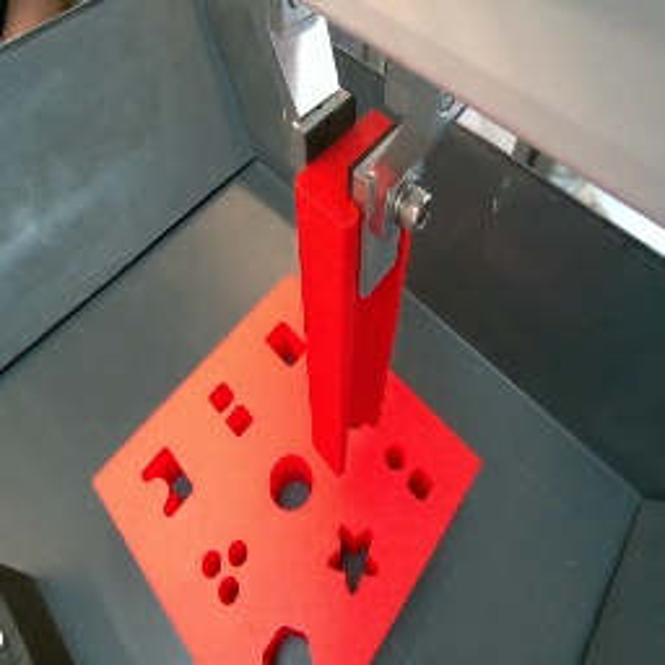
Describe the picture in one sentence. A metal two-finger gripper holds a long red piece upright over a red board with variously shaped cutouts, inside a grey bin.
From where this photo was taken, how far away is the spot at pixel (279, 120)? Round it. 51 cm
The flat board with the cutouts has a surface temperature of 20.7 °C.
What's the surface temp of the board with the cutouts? The board's surface temperature is 20.7 °C.
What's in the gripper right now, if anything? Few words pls A long red bar
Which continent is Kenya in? Kenya is in Africa.
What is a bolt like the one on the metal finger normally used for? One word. Fastening
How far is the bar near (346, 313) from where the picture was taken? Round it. 15 cm
